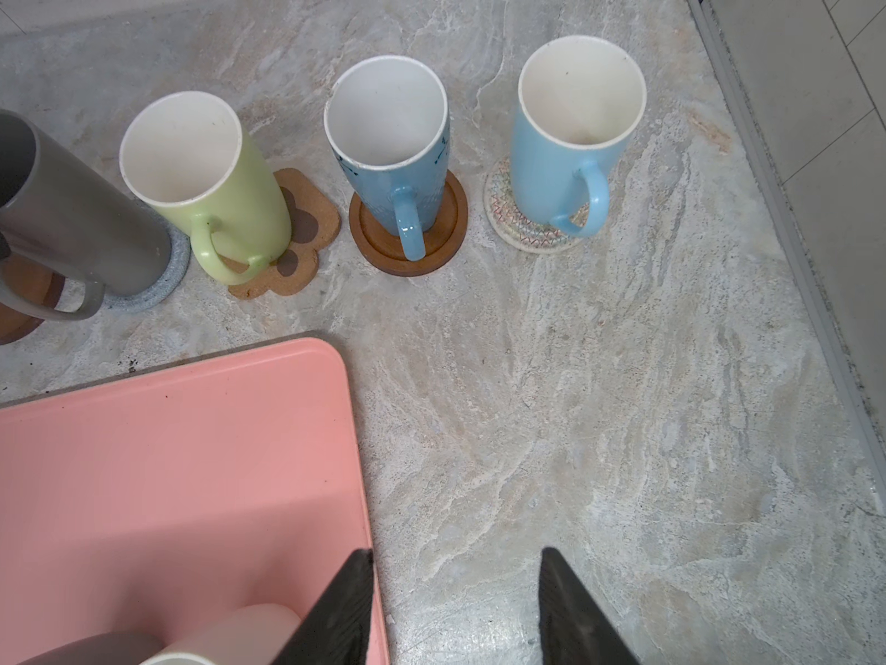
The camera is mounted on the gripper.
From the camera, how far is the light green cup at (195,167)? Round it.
29 centimetres
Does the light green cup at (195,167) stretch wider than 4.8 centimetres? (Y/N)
Y
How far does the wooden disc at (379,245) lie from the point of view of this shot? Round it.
34 centimetres
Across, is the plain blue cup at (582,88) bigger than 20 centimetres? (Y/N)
N
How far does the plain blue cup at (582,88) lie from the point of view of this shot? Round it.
28 centimetres
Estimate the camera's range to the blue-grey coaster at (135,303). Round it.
34 centimetres
